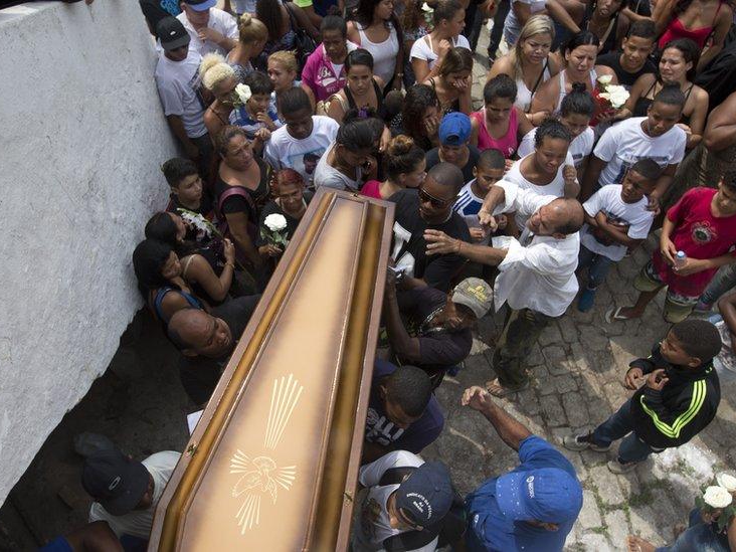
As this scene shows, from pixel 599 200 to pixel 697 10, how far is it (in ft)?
8.65

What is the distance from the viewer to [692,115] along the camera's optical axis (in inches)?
189

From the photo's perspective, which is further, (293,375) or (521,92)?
(521,92)

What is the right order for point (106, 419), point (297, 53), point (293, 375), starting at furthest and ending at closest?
point (297, 53) > point (106, 419) > point (293, 375)

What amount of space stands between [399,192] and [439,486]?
201cm

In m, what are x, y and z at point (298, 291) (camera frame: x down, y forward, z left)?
(0.07, 2.48, 0.34)

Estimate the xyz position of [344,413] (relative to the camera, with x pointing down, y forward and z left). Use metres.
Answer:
(0.56, 2.13, 0.10)

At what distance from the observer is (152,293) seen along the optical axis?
11.3ft

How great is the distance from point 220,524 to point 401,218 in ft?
7.53

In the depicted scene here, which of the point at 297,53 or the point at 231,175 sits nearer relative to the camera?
the point at 231,175

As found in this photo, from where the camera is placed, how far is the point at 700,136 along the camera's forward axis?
15.7ft

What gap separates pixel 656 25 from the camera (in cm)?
572

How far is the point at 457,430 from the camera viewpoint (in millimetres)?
4196

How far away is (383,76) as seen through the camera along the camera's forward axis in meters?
5.42

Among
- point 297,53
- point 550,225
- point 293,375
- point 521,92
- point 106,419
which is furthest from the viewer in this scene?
point 297,53

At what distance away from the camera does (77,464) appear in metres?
3.92

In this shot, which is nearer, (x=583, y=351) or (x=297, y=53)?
(x=583, y=351)

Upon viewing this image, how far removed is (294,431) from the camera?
2046 millimetres

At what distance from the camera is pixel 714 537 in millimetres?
3027

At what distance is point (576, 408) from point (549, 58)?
126 inches

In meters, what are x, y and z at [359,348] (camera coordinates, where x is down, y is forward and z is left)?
(0.32, 2.34, 0.04)

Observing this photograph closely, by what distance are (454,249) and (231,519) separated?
2.19 meters

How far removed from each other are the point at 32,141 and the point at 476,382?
12.0ft
